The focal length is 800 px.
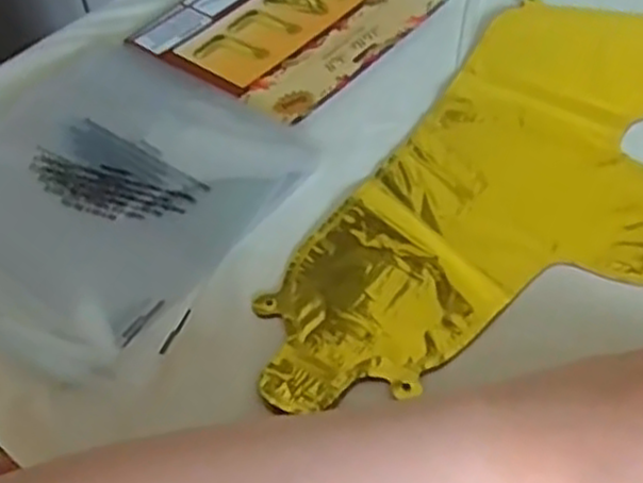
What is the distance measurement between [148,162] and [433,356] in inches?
8.96

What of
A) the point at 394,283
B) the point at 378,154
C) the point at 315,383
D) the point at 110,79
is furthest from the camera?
the point at 110,79

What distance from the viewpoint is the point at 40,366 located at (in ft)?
1.398

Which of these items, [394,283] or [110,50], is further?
[110,50]

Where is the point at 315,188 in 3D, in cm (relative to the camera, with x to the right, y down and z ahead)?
(-0.4, -3.3, 50.0)

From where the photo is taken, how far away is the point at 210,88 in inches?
22.32

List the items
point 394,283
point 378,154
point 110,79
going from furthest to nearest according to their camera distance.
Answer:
point 110,79
point 378,154
point 394,283

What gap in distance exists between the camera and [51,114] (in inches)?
21.88

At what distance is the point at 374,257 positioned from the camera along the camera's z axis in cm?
46.8

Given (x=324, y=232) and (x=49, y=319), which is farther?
(x=324, y=232)

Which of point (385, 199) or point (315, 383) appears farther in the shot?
point (385, 199)

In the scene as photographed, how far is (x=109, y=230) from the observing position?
1.564 feet

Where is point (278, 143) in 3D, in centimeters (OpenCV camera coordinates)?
(-2.8, -6.4, 52.5)

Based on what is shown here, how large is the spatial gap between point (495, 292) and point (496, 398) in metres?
0.105

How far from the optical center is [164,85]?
574 millimetres

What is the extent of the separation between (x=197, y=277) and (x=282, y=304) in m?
0.050

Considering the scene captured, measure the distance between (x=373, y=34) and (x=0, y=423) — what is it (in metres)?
0.370

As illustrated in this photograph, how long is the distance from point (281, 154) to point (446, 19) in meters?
0.192

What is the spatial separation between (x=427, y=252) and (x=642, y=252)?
0.122 meters

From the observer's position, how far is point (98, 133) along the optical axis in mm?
539

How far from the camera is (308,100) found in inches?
21.87

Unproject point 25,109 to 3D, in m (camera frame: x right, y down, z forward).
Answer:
(-0.207, -0.092, 0.564)

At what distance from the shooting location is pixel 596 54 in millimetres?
585
